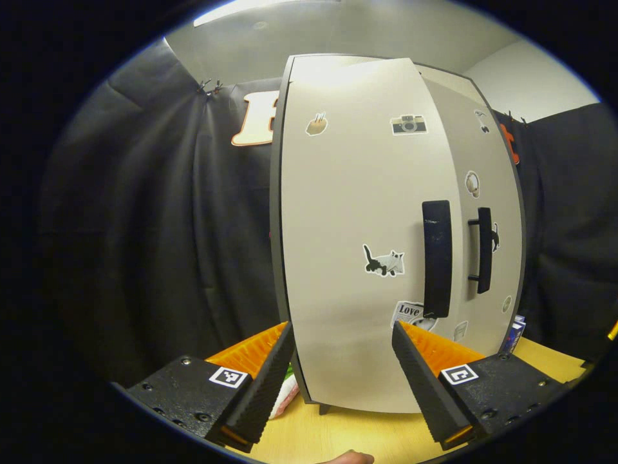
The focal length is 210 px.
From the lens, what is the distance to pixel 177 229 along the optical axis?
0.536 metres

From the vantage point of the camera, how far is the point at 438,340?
9.4 cm

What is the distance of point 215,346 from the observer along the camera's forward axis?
553 millimetres

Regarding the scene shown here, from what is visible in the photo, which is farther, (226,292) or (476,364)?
(226,292)

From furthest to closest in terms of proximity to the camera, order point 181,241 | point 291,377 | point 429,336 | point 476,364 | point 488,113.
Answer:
point 181,241, point 291,377, point 488,113, point 429,336, point 476,364

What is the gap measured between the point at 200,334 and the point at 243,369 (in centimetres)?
61.8

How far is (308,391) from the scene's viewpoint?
0.297m

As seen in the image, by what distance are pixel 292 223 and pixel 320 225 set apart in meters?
0.042

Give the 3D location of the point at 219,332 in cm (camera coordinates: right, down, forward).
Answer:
(-32.5, 38.3, 58.1)

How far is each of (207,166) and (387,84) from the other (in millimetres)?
631

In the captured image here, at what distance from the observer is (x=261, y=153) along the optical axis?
637mm

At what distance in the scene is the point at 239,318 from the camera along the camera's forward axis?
2.132 feet

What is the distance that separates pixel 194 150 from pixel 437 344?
0.836m

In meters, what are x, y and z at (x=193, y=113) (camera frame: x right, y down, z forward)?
(-0.472, -0.510, 0.573)

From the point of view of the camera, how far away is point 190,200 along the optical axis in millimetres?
595

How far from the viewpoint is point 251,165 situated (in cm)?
64.3

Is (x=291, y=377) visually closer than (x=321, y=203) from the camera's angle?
No

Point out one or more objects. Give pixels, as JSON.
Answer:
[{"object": "cat sticker", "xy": [383, 261]}]
